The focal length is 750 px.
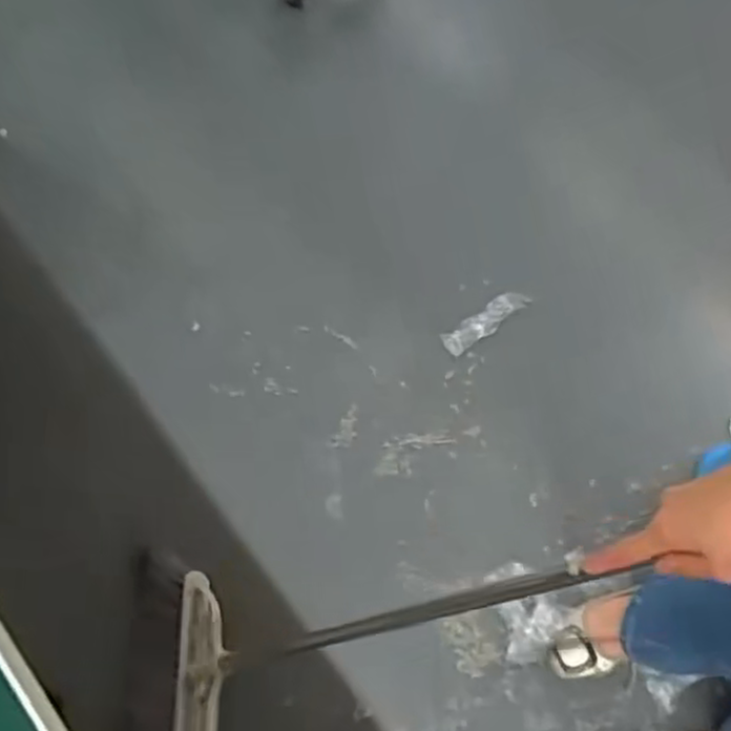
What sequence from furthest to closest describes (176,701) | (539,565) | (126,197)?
1. (126,197)
2. (539,565)
3. (176,701)

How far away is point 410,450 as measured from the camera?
115.6cm

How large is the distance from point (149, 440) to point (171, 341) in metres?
0.449

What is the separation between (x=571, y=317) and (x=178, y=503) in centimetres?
91.1

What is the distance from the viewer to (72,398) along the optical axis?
1.495 meters

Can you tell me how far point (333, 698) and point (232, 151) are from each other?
1.191 metres

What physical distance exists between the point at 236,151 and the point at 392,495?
94.6 centimetres

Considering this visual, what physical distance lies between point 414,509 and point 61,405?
77.9 cm

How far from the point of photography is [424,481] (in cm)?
114.4

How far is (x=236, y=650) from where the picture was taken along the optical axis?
943 millimetres

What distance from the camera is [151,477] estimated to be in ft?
5.260

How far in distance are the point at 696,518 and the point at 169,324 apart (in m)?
0.914

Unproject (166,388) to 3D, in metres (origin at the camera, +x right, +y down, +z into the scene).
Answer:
(-0.310, 0.035, 1.175)

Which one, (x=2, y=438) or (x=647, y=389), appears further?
(x=2, y=438)

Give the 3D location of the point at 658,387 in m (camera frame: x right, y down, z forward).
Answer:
(0.518, 0.038, 1.333)

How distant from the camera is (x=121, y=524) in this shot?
160.8 centimetres

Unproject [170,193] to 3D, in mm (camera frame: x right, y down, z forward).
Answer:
(-432, -381, 1671)

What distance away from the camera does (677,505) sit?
51.4 centimetres

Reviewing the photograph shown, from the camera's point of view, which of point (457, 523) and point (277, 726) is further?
point (457, 523)

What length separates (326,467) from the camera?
1163 mm

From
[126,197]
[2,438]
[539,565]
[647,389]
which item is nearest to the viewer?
[539,565]

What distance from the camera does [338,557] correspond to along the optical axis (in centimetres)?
111.6
